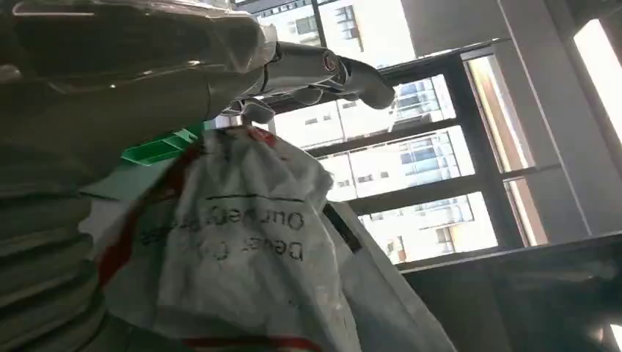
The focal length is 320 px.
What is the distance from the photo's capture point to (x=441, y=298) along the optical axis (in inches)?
12.63

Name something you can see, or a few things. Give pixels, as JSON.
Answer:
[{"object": "parcel", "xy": [243, 243]}]

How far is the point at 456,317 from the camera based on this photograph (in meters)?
0.317

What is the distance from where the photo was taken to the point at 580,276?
0.296 meters

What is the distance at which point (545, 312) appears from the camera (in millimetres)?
302
